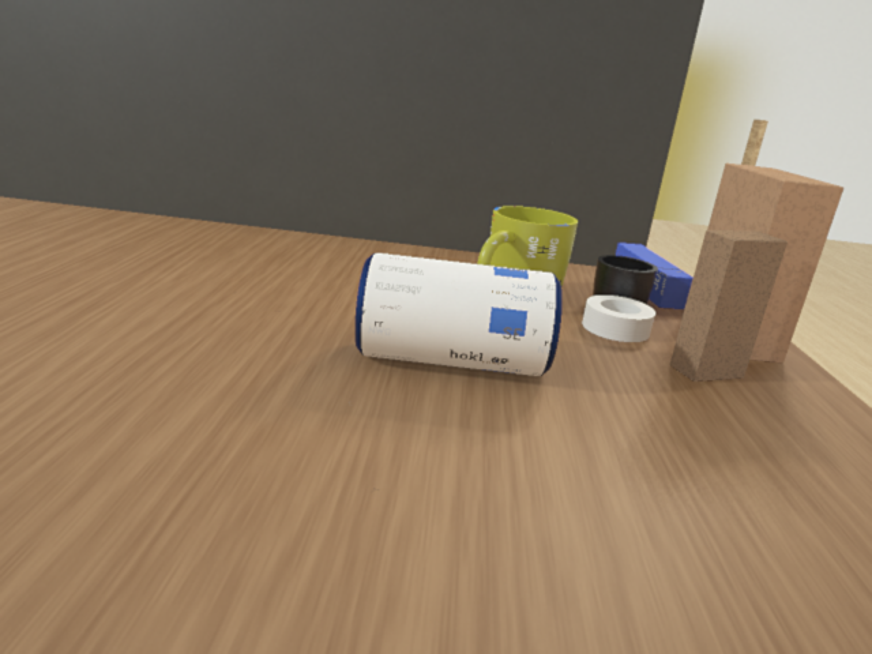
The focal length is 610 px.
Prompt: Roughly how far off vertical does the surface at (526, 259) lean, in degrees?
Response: about 3°

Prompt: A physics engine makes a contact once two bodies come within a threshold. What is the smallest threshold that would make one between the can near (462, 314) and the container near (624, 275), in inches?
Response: about 5.0 in

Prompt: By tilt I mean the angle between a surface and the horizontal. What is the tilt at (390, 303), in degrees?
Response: about 65°

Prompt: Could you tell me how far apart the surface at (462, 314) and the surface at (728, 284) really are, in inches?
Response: about 6.8 in

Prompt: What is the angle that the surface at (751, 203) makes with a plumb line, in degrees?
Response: about 0°

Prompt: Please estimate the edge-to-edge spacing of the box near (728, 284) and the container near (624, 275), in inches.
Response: about 3.6 in

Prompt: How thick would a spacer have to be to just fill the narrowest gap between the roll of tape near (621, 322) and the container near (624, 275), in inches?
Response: about 0.3 in

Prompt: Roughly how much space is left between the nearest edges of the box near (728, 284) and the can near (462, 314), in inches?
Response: about 3.7 in

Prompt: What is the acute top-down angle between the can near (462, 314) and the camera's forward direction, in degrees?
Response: about 89°

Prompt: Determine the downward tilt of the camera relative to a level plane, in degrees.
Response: about 22°

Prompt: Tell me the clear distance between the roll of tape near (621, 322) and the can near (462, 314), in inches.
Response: about 2.8 in

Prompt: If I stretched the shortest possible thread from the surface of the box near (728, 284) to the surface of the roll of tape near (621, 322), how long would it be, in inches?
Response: about 1.6 in

